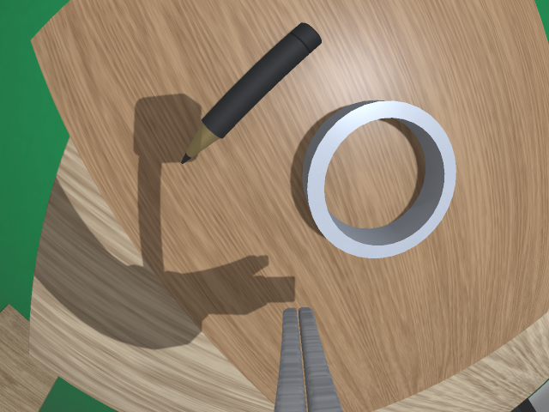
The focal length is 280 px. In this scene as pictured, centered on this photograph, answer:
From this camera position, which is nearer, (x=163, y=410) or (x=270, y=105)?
(x=270, y=105)

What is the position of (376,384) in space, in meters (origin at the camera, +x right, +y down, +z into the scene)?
(0.113, 0.199, 0.256)

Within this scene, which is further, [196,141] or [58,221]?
[58,221]

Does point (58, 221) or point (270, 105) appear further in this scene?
point (58, 221)

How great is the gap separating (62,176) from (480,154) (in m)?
0.310

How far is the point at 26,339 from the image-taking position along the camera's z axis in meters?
1.090

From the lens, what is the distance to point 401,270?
0.199m

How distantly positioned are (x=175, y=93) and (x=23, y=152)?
1.220 meters

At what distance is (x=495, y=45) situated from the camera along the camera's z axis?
0.135m

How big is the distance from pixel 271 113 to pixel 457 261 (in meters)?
0.189

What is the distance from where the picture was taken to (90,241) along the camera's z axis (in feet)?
0.611

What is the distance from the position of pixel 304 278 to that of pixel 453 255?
0.125 meters

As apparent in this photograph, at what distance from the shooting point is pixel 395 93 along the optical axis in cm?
15.2

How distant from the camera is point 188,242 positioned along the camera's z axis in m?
0.186

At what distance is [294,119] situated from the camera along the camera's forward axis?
15.8 centimetres

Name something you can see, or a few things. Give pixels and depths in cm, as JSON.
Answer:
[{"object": "marker", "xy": [254, 87], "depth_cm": 13.6}]

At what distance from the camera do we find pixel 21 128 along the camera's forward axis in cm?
79.9

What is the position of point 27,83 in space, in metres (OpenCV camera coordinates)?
(-0.986, -0.487, 0.736)
